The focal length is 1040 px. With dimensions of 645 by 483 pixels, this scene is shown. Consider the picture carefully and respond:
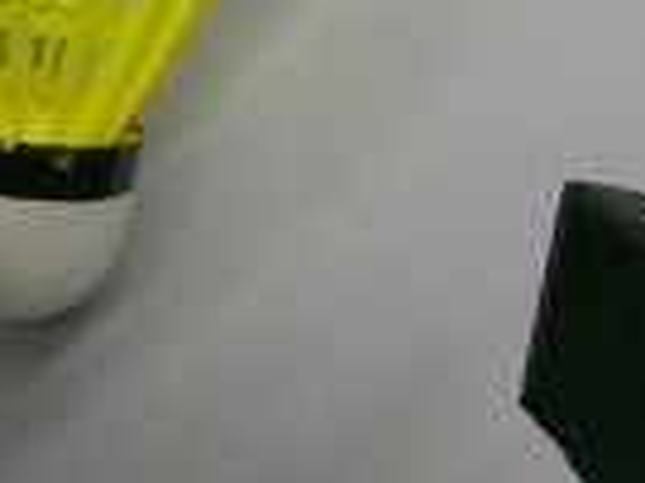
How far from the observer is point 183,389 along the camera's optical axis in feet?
0.460

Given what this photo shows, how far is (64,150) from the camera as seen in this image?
107mm

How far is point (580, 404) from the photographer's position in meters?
0.101

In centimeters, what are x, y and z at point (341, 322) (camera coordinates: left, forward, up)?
(-0.2, 14.8, -1.1)

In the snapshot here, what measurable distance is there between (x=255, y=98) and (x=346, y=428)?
4.8cm

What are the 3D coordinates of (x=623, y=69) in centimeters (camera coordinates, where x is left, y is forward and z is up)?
(-4.1, 16.2, 2.4)

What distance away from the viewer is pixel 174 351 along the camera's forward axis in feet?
0.457

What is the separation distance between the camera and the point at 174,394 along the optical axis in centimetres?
14.0

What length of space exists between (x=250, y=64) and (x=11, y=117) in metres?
0.043

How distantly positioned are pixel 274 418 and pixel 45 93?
6.0 cm

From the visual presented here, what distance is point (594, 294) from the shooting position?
9.9 cm

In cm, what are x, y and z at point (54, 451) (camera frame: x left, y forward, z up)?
(3.6, 13.4, -2.8)

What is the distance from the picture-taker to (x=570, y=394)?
4.02 inches

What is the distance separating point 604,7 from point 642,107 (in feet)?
0.051

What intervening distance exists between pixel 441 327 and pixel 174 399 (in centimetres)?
4.0

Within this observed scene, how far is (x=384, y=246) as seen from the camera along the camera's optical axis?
15.0cm

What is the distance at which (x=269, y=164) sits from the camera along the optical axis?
0.468 ft
